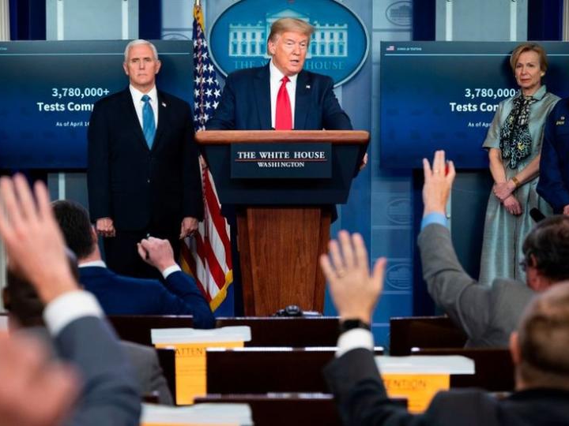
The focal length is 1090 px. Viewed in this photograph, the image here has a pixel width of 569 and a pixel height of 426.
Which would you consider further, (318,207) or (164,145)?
(164,145)

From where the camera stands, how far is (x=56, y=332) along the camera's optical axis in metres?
1.42

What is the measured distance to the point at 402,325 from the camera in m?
3.22

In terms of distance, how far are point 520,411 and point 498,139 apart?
498 cm

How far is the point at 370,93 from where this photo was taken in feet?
24.8

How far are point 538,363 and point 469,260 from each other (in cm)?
536

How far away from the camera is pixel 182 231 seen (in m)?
5.88

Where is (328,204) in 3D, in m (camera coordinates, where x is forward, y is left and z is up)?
(4.62, -0.19, 0.04)

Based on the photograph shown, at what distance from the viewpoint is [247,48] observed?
7.49 m

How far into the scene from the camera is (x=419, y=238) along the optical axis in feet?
9.42

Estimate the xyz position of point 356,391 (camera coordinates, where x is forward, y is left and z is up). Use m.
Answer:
(1.85, -0.12, -0.30)

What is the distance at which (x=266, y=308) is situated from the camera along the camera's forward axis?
457 cm

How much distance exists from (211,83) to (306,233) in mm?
2538

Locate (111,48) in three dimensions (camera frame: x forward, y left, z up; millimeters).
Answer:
(6762, 1079, 1025)

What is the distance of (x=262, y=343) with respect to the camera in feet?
10.6

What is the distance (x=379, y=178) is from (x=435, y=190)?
4739mm

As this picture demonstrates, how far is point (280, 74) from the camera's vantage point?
5.32m

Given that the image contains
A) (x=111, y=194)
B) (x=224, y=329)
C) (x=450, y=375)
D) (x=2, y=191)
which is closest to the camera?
(x=2, y=191)

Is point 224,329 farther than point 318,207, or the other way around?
point 318,207

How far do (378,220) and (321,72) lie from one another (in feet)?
3.61

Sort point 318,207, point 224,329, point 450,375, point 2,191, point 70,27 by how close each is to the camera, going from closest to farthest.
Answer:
point 2,191
point 450,375
point 224,329
point 318,207
point 70,27

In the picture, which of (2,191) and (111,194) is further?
(111,194)

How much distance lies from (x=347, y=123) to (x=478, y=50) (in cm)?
206
